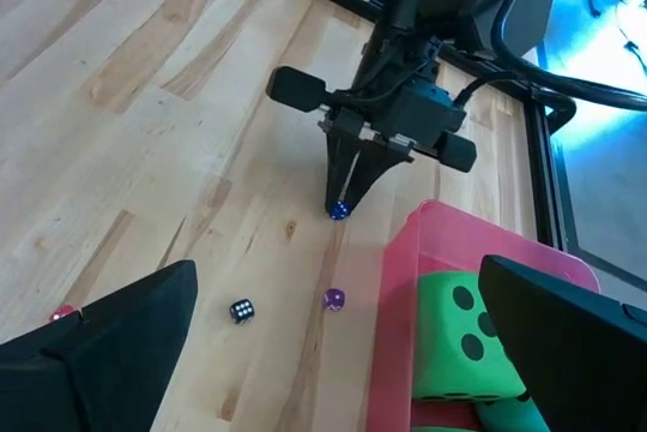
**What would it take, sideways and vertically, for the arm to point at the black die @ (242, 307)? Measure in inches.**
Left by 2.3 in, down by 4.1 in

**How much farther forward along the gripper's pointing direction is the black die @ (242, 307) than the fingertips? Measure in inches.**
5.6 in

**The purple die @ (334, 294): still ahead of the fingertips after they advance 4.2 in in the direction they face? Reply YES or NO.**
YES

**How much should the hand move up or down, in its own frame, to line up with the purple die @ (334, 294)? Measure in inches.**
Down by 4.4 in

